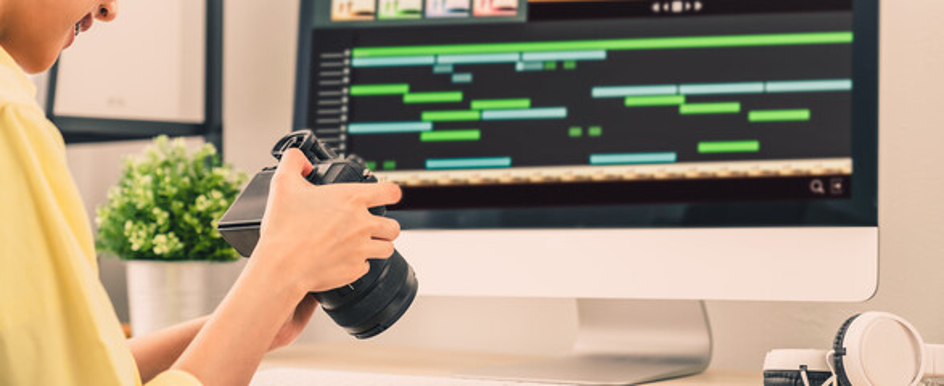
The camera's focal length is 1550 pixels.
Q1. need width of the potted plant at pixel [171, 232]
[a] 0.5 feet [b] 0.3 feet
A1. a

Q2. Looking at this photo, what's the depth of the camera lens at pixel [372, 298]?
[a] 3.8 feet [b] 6.9 feet
A2. a

Q3. Can you tell whether the black dslr camera at pixel [356, 296] is broader than 1.1 feet?
[a] No [b] Yes
A3. a

Q4. What's nearer the camera in this picture, the black dslr camera at pixel [356, 296] or the white plant pot at pixel [176, 291]?
[a] the black dslr camera [b] the white plant pot
A4. a

